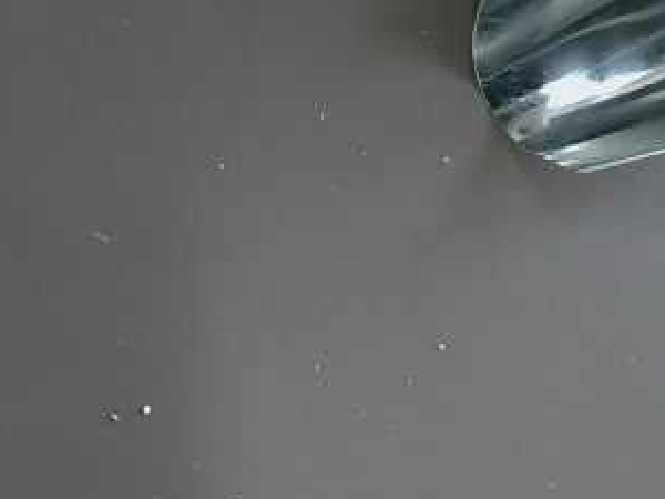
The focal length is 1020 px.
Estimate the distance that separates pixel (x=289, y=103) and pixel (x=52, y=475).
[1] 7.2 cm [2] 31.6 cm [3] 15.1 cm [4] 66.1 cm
3

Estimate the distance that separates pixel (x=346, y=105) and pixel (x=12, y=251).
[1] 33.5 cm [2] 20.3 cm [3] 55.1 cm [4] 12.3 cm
4

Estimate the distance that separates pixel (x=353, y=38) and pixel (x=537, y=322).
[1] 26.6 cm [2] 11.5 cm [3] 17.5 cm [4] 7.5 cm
2

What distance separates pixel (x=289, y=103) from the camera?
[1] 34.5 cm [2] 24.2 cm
1

